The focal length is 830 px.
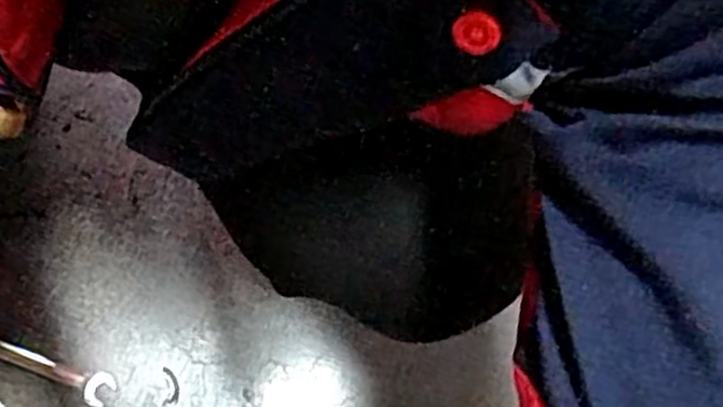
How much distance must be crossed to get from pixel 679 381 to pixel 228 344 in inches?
23.32

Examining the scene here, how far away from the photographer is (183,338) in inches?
29.43

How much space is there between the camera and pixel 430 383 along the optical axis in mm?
769

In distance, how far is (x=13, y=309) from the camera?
73.7 centimetres

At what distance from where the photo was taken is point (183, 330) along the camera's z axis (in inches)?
29.51

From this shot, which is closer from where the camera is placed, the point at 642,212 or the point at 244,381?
the point at 642,212

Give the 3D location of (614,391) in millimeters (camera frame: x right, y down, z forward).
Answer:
(58, 44, 210)

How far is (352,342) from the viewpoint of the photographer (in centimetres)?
76.5

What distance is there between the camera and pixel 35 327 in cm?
73.6

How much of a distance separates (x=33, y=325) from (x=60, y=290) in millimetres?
39

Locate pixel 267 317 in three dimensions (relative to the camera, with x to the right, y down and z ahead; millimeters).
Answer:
(-88, 104, 763)

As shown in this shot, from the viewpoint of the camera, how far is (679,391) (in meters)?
0.200

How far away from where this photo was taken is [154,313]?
750 mm

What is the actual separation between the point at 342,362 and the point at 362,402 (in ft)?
0.124

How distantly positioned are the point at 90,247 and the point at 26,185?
8.8cm

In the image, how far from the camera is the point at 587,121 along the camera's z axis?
22.1cm

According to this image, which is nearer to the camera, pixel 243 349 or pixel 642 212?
pixel 642 212

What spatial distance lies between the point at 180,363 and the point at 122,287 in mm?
88

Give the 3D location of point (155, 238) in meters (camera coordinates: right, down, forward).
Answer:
(-0.193, 0.033, 0.766)

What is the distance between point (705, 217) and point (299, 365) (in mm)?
590
